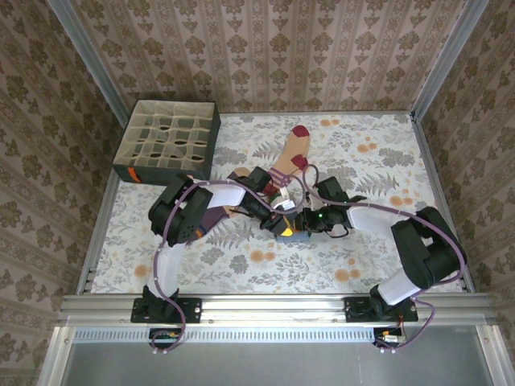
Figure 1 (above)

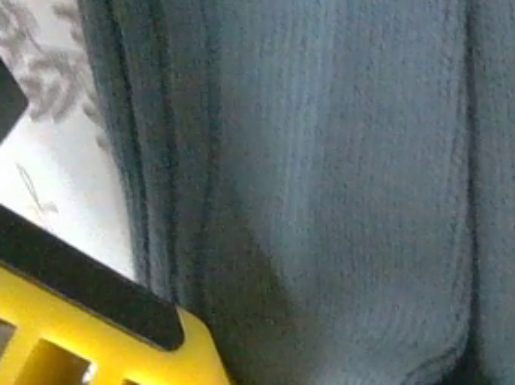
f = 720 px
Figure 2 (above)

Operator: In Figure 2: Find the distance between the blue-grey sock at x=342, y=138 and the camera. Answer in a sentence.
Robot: In camera coordinates, the blue-grey sock at x=342, y=138 has a depth of 0.106 metres.
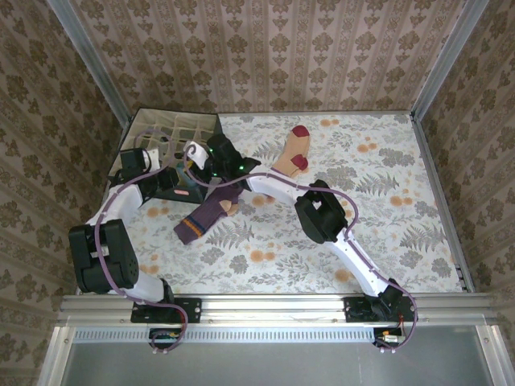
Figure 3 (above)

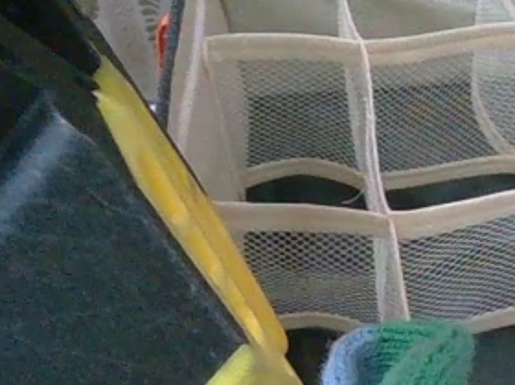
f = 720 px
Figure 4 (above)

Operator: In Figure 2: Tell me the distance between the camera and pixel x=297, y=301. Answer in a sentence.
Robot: From where the picture was taken, pixel x=297, y=301 is about 0.111 metres away.
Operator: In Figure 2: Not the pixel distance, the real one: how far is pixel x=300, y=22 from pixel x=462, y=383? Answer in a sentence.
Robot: The distance separating pixel x=300, y=22 and pixel x=462, y=383 is roughly 0.059 metres.
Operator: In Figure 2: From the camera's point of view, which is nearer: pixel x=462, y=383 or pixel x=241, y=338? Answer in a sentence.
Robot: Between pixel x=462, y=383 and pixel x=241, y=338, the one that comes first in depth is pixel x=462, y=383.
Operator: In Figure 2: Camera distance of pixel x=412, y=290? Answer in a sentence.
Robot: The picture puts pixel x=412, y=290 at a depth of 0.099 metres.
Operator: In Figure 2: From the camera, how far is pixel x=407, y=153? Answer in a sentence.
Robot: The camera sees pixel x=407, y=153 at a depth of 0.100 metres.
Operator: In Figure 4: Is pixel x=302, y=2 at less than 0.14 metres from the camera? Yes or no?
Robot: no
